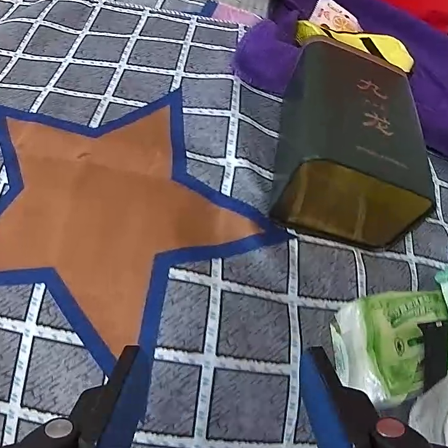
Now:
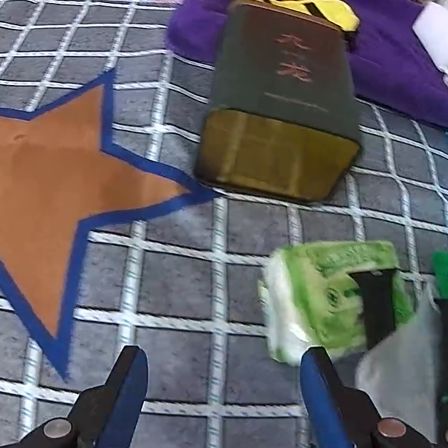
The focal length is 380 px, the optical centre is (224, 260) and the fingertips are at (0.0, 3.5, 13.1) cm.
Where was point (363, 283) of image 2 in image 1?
[427, 334]
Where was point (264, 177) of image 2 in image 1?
[332, 220]
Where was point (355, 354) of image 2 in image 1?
[412, 398]
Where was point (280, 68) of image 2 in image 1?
[365, 119]
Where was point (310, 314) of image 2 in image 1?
[380, 362]
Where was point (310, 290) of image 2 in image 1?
[381, 339]
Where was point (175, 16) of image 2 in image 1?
[243, 41]
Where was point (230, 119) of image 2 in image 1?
[320, 168]
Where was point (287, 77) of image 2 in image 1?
[371, 129]
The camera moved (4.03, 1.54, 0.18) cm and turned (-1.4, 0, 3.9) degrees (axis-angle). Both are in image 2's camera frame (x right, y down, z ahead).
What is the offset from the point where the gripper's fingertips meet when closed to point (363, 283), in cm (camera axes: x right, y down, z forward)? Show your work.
Match in image 1: (427, 334)
Lens distortion: too large to triangulate
Estimated depth ≈ 17.7 cm
Right of the camera ≈ 6.8 cm
Down from the camera ≈ 1.1 cm
Offset = (right, down, depth) − fingertips = (6.8, 1.1, 17.7) − (0.0, 3.5, 13.1) = (6.8, -2.4, 4.6) cm
Between the fingers? no
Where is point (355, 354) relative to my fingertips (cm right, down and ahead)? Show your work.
Match in image 1: (412, 398)
Lens distortion: too large to triangulate
Estimated depth ≈ 18.3 cm
Right of the camera ≈ 6.8 cm
Down from the camera ≈ 4.8 cm
Offset = (right, down, depth) − fingertips = (6.8, 4.8, 18.3) − (0.0, 3.5, 13.1) = (6.8, 1.3, 5.2) cm
Between the fingers? no
